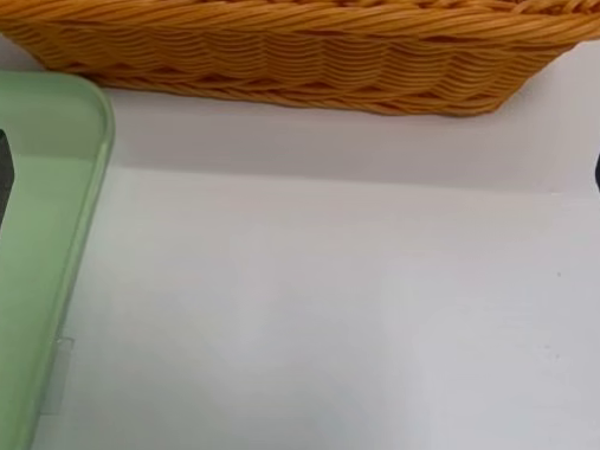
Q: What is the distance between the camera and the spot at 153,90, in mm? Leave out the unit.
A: 364
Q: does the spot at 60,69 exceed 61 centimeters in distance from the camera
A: no
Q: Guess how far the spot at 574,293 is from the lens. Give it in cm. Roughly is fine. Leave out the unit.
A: 31
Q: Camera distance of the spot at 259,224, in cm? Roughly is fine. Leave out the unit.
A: 33
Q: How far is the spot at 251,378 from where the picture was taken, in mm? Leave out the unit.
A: 291
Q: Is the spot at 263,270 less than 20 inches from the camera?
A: yes
